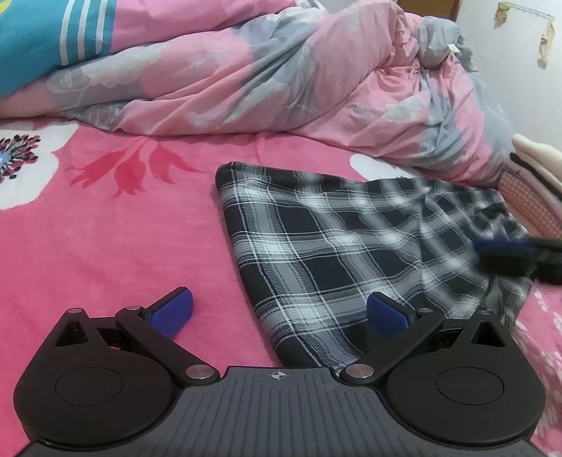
Pixel (262, 199) vs the rumpled quilt @ (279, 82), which is nearer the lens?
A: pixel (262, 199)
B: the rumpled quilt @ (279, 82)
A: pixel (262, 199)
What's the z-distance of pixel (289, 160) from the camera?
A: 22.5cm
B: 34.3cm
C: 79.4cm
D: 52.2cm
B: 34.3cm
Checking: how far is pixel (143, 187) from my camera right now?
A: 11.7cm
B: 22.1cm
B: 22.1cm
Along the viewing direction, how far away is pixel (261, 191)?
A: 35.7cm
B: 14.4cm
C: 56.1cm
D: 22.7cm
D: 22.7cm
Which sits further from the lens, pixel (312, 283) or pixel (126, 127)?
A: pixel (126, 127)
B: pixel (312, 283)
A: pixel (126, 127)
